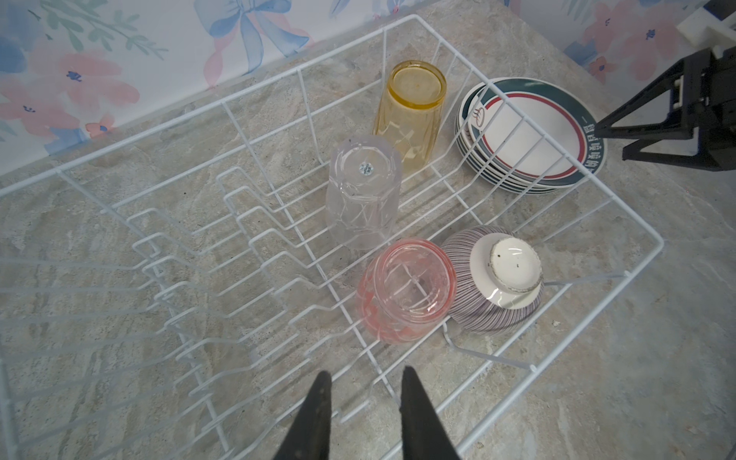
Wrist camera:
### I want to know how far the point at (120, 105) is from the point at (260, 267). (in cm)
32.7 cm.

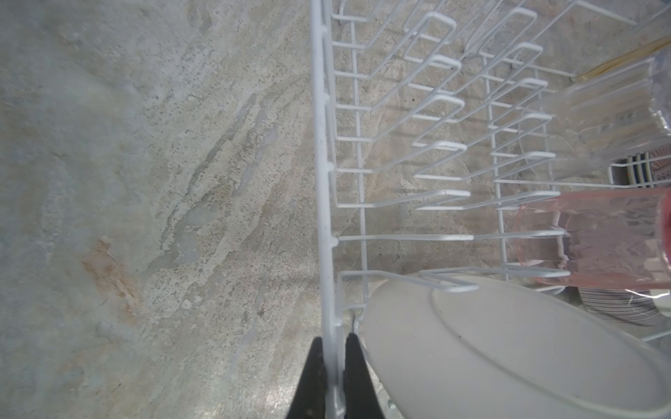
### I want to know how far the point at (133, 367) is from the point at (507, 231). (in cm)
34.8 cm.

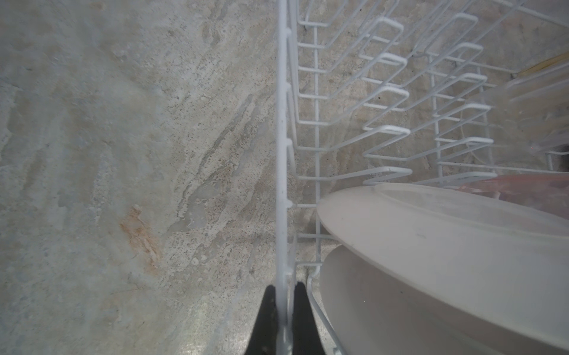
### I want to know how far the point at (58, 16) is from the point at (315, 120). (in cm)
25.0 cm.

